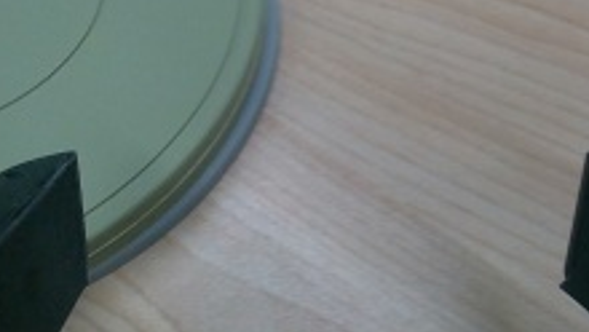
Could you check which is nearer to the camera, point (9,266) or point (488,188)? Answer: Point (9,266)
What is the distance between the camera and point (188,100)? Give it in millimeters. Answer: 133 mm
Tell me if point (418,228) is farther away than point (584,73). Answer: No
Determine the distance from point (9,266) to point (418,228). Give it in millimeters. Answer: 86 mm
In this picture, how far from the camera is point (451,113)? Give it in millimeters. Answer: 144 mm
How far does the camera sit from point (153,44)? Give it in millimeters. Answer: 140 mm
